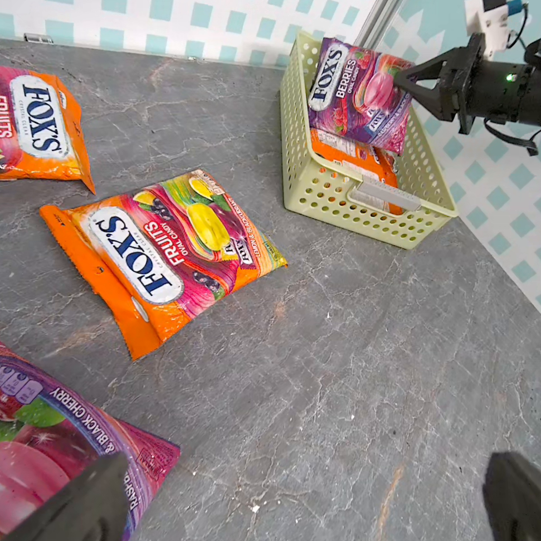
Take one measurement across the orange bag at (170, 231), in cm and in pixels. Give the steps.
Physical size ≈ 15.3 cm
Edges: (90, 284), (228, 195)
Size in pixels = √((228 - 90)² + (284 - 195)²) = 164 px
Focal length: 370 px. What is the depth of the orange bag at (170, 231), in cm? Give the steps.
Distance = focal length · physical size / size in pixels = 370 · 15.3 / 164 = 34.5 cm
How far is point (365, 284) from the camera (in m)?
0.438
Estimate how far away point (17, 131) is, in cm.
31.5
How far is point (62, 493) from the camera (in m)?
0.077
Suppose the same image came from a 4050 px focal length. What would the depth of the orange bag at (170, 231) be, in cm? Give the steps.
Distance = focal length · physical size / size in pixels = 4050 · 15.3 / 164 = 377.8 cm
